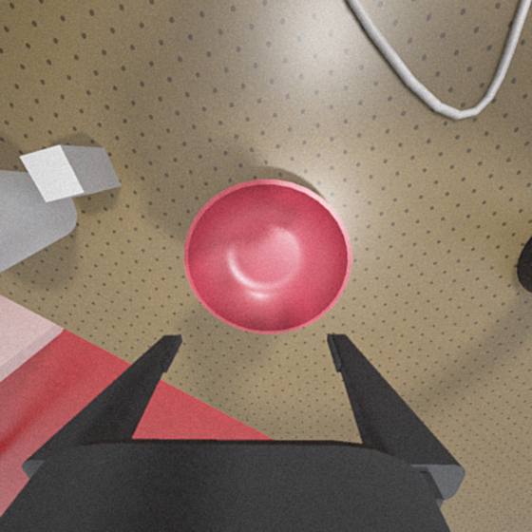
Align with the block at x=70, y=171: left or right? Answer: Left
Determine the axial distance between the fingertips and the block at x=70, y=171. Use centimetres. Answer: About 7.3 centimetres
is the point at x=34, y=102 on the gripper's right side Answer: No
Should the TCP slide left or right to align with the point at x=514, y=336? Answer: Right
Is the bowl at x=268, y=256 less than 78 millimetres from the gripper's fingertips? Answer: No
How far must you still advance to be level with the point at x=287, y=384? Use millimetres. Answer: About 120 millimetres
